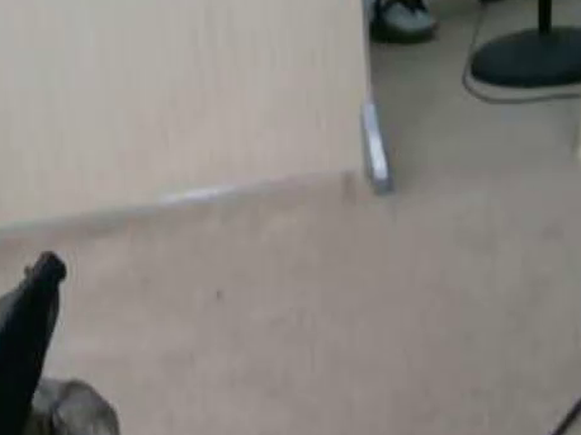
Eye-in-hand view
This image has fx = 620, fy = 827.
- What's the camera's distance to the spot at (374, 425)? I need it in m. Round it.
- ~0.7 m.
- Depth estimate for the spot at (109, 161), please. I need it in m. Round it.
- ~1.4 m.
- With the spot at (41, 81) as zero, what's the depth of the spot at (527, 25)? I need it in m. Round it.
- ~0.8 m.
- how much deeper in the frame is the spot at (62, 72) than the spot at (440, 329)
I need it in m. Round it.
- ~0.4 m.
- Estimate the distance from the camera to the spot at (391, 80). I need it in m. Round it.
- ~1.9 m.
